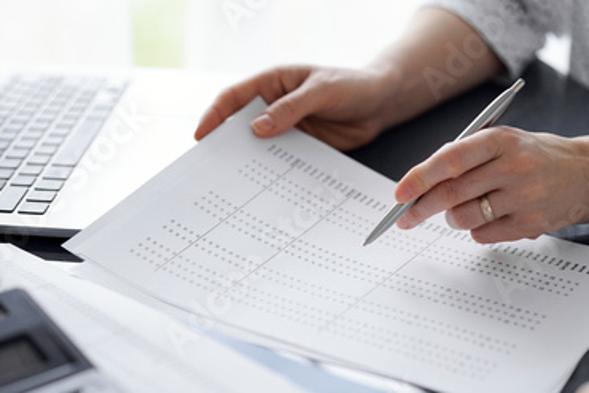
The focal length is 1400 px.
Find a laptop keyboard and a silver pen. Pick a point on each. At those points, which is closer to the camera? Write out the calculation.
Laptop keyboard: at (16, 147), depth: about 89.9 cm
Silver pen: at (470, 129), depth: about 80.3 cm
Compare the depths: 80.3 < 89.9
Closer: silver pen
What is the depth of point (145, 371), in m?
0.639
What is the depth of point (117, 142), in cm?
91.2
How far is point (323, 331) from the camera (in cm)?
71.5
